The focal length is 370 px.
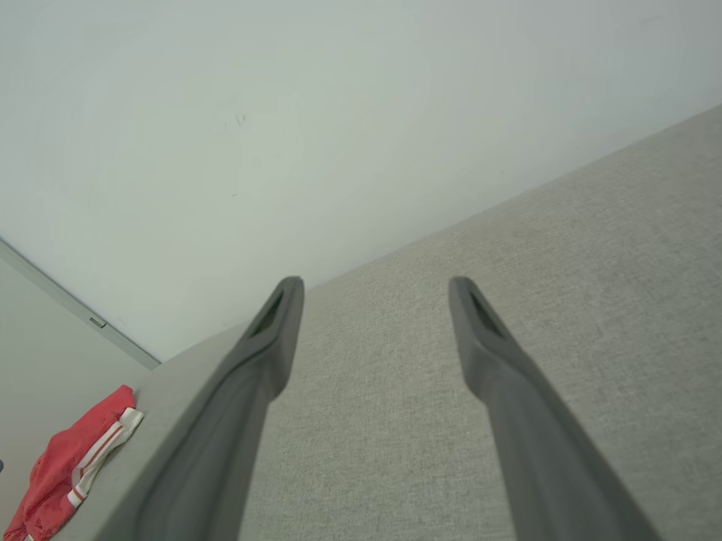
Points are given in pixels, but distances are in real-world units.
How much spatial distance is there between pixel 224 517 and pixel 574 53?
0.60 metres

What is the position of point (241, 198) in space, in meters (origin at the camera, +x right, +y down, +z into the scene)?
(-0.212, -0.129, 0.663)

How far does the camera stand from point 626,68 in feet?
1.51

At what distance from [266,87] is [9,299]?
730 mm

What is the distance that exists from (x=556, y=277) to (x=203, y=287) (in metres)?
0.72

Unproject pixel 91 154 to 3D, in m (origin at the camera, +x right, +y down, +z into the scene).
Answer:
(-0.484, -0.209, 0.661)

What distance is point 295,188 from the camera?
633mm

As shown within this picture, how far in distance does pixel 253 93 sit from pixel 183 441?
592mm

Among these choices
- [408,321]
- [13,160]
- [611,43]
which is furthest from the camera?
[13,160]

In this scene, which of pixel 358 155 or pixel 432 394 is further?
pixel 358 155

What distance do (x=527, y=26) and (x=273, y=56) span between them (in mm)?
346

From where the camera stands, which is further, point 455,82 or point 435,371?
point 455,82

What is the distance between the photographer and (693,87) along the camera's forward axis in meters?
0.46

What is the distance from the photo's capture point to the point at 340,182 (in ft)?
2.01

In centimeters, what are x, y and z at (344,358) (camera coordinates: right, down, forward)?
(-1.6, 8.3, 35.3)

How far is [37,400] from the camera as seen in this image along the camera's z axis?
0.75 meters

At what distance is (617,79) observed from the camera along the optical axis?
46.8 cm

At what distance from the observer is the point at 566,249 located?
0.965 ft

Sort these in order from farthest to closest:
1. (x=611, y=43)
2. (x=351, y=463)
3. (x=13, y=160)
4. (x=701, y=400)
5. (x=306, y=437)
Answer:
(x=13, y=160)
(x=611, y=43)
(x=306, y=437)
(x=351, y=463)
(x=701, y=400)

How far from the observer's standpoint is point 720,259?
213 millimetres

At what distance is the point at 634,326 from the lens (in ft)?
0.70

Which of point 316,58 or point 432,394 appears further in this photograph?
point 316,58

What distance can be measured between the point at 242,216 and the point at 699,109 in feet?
2.37
